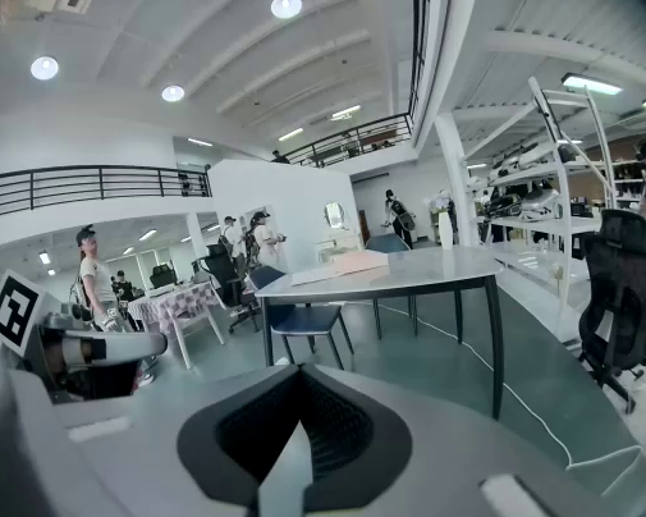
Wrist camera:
distance from the surface at column 461, row 152 to the surface at column 195, row 301? about 4.01 m
Please tell me the depth of the surface at column 439, row 111 as seen from the camera. about 2.36 m
For my depth test, please say which of the surface at column 305, row 320 and the table at column 406, row 273 is the farther object. the surface at column 305, row 320
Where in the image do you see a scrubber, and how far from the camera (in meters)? scrubber not visible
